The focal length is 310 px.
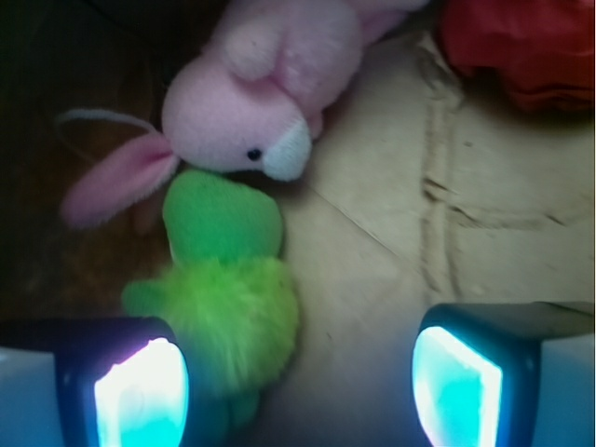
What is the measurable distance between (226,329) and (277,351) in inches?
0.63

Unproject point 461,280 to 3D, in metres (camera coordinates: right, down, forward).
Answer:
(0.053, 0.016, 0.090)

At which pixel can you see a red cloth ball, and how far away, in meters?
[521,46], 0.068 meters

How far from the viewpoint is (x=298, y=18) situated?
76 mm

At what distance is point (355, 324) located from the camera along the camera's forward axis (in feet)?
0.323

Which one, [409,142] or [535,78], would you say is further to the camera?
[409,142]

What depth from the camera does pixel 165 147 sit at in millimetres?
86

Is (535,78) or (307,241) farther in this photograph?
(307,241)

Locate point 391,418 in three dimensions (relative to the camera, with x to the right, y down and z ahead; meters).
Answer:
(0.032, 0.057, 0.088)

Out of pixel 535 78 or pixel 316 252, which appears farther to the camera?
pixel 316 252

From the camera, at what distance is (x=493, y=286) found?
0.086 metres

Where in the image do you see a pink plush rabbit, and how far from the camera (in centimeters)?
[256, 103], 7.9 centimeters

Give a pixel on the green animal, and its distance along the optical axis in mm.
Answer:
(228, 279), 83 mm

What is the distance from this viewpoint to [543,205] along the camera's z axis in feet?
0.281

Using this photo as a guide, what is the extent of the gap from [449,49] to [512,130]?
0.033 meters

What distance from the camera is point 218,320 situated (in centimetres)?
7.8

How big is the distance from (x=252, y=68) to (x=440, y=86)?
0.225ft

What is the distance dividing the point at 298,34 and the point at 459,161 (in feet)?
0.210

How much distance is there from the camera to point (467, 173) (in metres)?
0.096

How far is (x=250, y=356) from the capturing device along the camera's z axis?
0.255 ft
